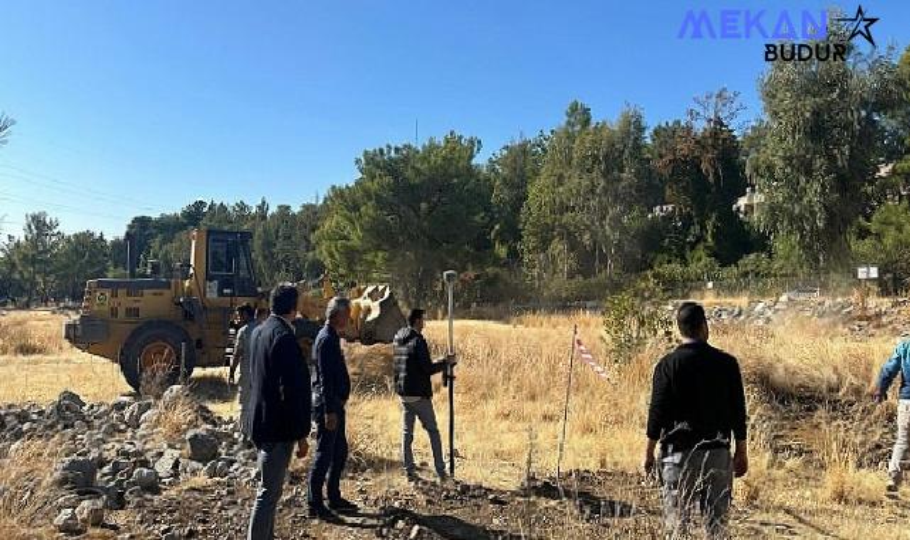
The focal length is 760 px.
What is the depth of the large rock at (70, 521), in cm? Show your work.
Edges: (53, 524), (82, 524)
Physical size ≈ 19.1 cm
Size in the image = 82 - 53 = 29 px
Distance from the camera = focal length * physical size / size in the image = 760 * 19.1 / 29 = 500.6 cm
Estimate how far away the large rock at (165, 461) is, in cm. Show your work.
Edges: (167, 449), (167, 478)
Physical size ≈ 25.9 cm
Size in the image = 478 - 449 = 29 px
Distance from the camera = focal length * physical size / size in the image = 760 * 25.9 / 29 = 678.8 cm
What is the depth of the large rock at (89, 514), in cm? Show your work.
Edges: (75, 511), (104, 511)
Physical size ≈ 19.9 cm
Size in the image = 104 - 75 = 29 px
Distance from the camera = focal length * physical size / size in the image = 760 * 19.9 / 29 = 521.5 cm
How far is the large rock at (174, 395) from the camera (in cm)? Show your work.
Edges: (159, 401), (189, 386)
Physical size ≈ 39.4 cm
Size in the image = sqrt((189 - 159)^2 + (401 - 386)^2) = 34 px
Distance from the camera = focal length * physical size / size in the image = 760 * 39.4 / 34 = 880.7 cm
